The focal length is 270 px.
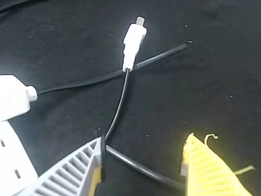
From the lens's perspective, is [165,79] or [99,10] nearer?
[165,79]

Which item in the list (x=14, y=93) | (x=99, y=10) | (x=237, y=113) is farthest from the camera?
(x=99, y=10)

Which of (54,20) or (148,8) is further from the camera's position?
(148,8)

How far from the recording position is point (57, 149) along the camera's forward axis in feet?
0.603

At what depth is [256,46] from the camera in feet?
0.897

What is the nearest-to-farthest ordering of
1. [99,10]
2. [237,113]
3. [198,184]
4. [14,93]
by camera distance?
[198,184] → [14,93] → [237,113] → [99,10]

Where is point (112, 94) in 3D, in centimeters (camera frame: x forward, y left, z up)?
(21.4, 1.4, 0.3)

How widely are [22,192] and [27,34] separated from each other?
0.172 meters

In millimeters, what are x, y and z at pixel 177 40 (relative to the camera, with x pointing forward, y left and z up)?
(259, -44, 54)

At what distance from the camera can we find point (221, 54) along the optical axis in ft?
0.850

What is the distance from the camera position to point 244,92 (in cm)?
23.8

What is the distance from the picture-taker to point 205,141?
0.675 feet

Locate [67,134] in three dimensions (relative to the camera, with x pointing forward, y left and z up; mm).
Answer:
(190, 44, -25)

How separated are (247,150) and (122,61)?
0.121 metres

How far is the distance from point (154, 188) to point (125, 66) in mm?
96

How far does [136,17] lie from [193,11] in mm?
63

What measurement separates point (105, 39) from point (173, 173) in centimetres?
12.8

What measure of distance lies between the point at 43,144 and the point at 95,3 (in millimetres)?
147

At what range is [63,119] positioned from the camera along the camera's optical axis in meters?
0.196

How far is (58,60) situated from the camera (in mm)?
222

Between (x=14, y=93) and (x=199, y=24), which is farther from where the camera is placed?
(x=199, y=24)

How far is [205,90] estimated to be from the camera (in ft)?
0.762

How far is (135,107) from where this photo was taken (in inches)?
8.33
